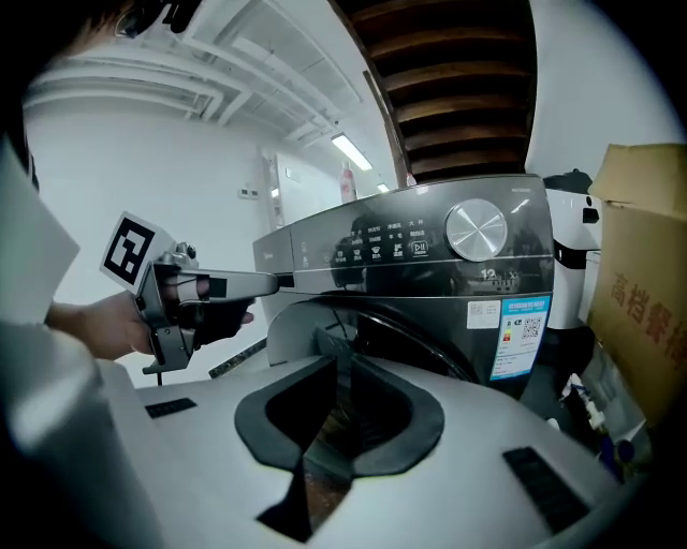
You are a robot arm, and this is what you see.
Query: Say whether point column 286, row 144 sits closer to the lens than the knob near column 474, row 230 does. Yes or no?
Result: No.
